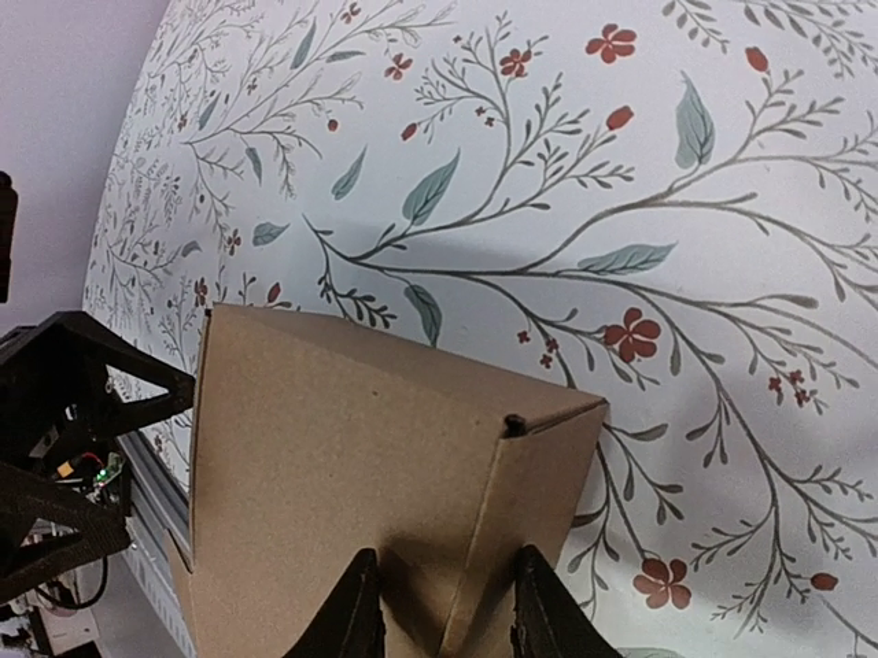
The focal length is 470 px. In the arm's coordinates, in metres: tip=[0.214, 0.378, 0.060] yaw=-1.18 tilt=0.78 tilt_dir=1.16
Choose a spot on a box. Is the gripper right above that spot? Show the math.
Box: pixel (346, 437)
Spot straight below the gripper: (446, 567)
Gap right in the picture ~ -0.024 m
Gap up in the picture ~ 0.027 m
Picture right, in the arm's axes = (cos(yaw), sin(yaw)) = (cos(-1.18), sin(-1.18)) = (0.381, -0.925)
Picture up, in the arm's axes = (-sin(yaw), cos(yaw)) = (0.925, 0.381)
Move = gap right * picture right + gap up * picture up = -0.024 * (0.381, -0.925) + 0.027 * (0.925, 0.381) = (0.016, 0.032) m
Goal = tip + move = (0.214, 0.378) + (0.016, 0.032) = (0.230, 0.410) m
Length of the move = sqrt(0.016**2 + 0.032**2) = 0.036 m
Lined up (within 0.02 m)? 0.036 >= 0.02, so no
